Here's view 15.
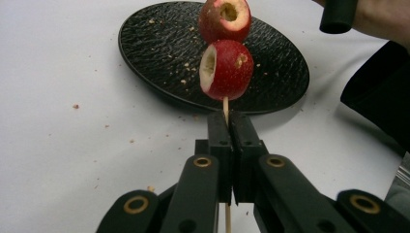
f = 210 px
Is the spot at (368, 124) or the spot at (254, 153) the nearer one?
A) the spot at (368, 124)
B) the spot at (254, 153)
B) the spot at (254, 153)

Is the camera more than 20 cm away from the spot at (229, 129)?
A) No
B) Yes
A) No

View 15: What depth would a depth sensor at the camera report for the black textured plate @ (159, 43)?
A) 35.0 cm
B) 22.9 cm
B) 22.9 cm

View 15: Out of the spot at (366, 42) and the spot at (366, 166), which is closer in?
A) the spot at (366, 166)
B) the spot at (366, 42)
A) the spot at (366, 166)

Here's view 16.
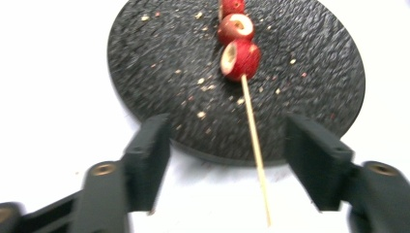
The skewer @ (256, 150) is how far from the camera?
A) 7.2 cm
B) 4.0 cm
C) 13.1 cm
C) 13.1 cm

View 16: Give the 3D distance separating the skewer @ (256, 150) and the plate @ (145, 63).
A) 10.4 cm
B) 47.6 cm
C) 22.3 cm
A) 10.4 cm

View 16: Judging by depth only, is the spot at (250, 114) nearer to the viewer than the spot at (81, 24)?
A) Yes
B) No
A) Yes

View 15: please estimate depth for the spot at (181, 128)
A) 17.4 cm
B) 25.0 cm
A) 17.4 cm

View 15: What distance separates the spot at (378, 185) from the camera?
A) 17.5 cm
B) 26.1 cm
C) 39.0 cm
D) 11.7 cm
A) 17.5 cm

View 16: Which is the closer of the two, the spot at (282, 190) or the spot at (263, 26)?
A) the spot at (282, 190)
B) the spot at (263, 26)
A) the spot at (282, 190)

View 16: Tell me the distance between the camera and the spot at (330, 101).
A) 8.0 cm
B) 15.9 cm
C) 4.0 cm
B) 15.9 cm

